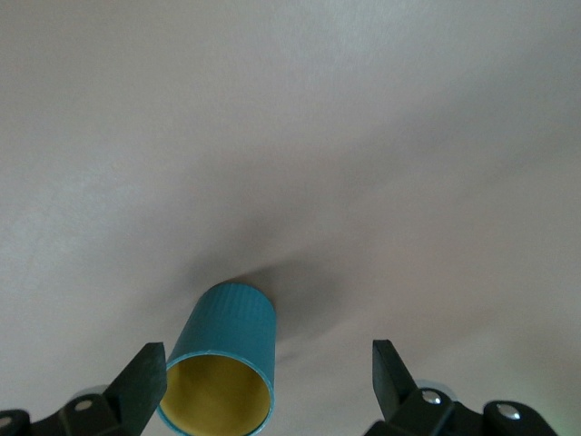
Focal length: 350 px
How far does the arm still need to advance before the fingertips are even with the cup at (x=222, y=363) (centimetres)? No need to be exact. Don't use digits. Eleven centimetres.
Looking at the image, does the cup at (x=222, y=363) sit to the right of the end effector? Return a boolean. False
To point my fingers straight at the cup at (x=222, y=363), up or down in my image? Down.
